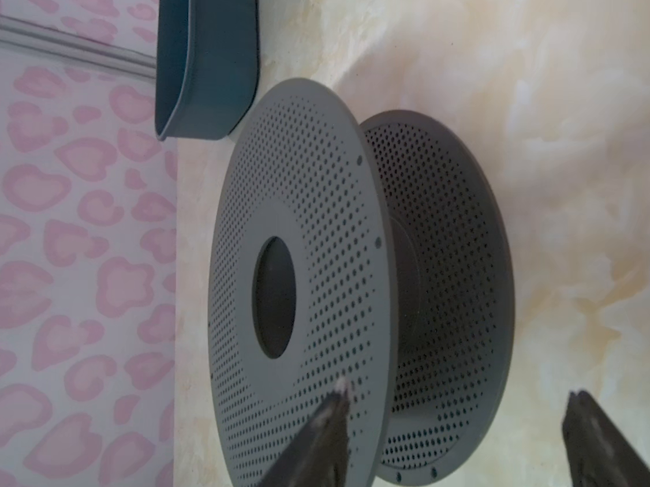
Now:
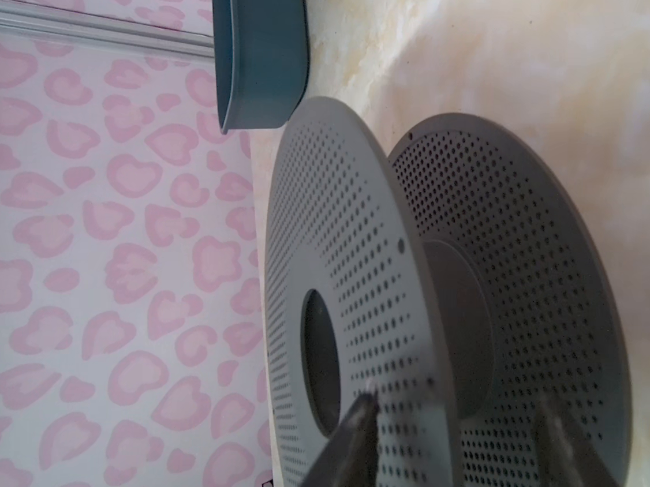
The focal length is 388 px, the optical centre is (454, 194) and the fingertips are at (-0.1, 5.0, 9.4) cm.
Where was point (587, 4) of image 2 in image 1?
[488, 32]
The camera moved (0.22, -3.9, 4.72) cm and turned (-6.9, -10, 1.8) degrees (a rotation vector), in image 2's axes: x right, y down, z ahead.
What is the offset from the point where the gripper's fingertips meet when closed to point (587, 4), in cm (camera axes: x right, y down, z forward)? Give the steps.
Match in image 1: (488, 32)
Lens distortion: small, but non-square pixels can throw off triangulation
Depth by eye ≈ 12.7 cm
Right of the camera ≈ 4.4 cm
Down from the camera ≈ -5.8 cm
From the fingertips = (right, down, depth) − fingertips = (4.4, -5.8, 12.7) − (-0.1, 5.0, 9.4) = (4.5, -10.8, 3.3) cm
Between the fingers? no
